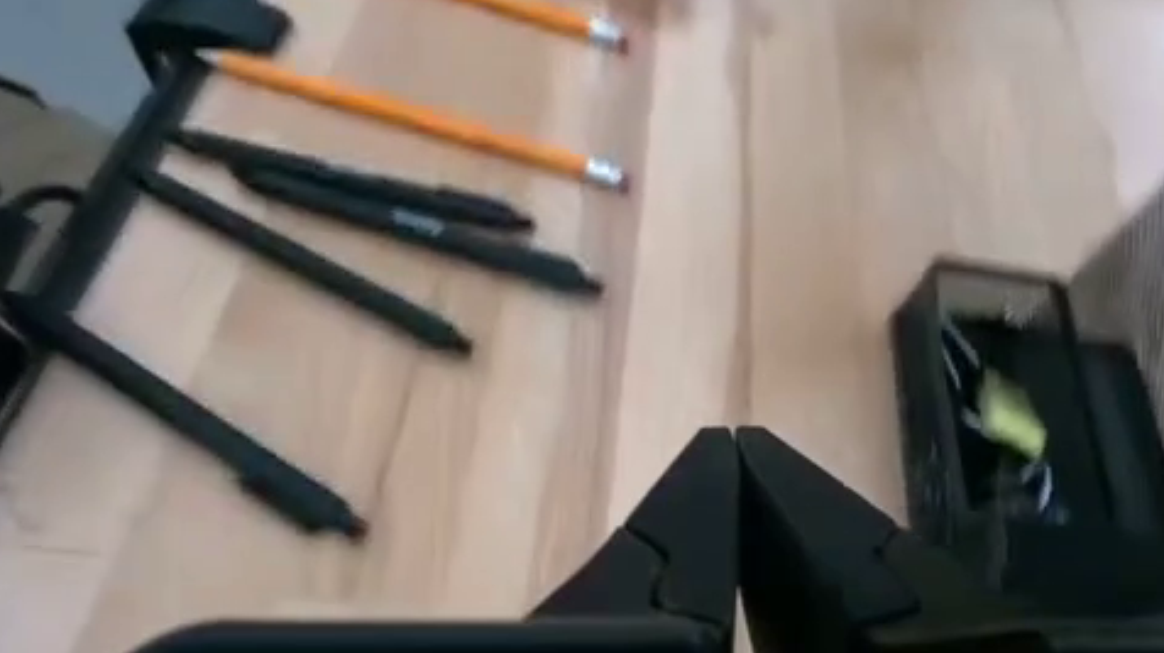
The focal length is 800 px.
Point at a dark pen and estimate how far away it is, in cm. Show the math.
Position in the image: (460, 206)
Endpoints: (171, 140), (531, 222)
Apparent size = √((531 − 171)² + (222 − 140)²) = 369 px
True size ≈ 13.7 cm
Distance = focal length × true size ÷ apparent size = 800 × 13.7 ÷ 369 = 29.7 cm
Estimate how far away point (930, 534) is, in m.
0.258
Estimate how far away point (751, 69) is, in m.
0.384
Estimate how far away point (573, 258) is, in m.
0.306
